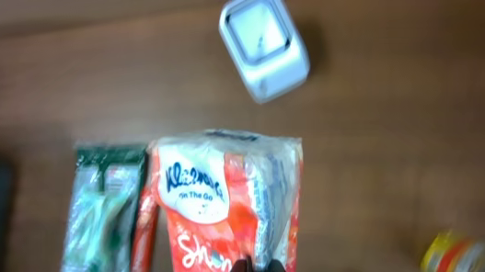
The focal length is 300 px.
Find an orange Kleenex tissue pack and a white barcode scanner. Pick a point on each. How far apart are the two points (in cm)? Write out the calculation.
Orange Kleenex tissue pack: at (225, 173), depth ≈ 9.1 cm
White barcode scanner: at (259, 36), depth ≈ 41.5 cm
Difference in the image plane ≈ 18.2 cm
Depth difference = 41.5 - 9.1 = 32.4 cm
Total distance = √(difference in the image plane² + depth difference²) = √(18.2² + 32.4²) = 37.2 cm
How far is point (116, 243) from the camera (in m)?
0.472
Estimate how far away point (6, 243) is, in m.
0.548
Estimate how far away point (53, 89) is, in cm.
58.2
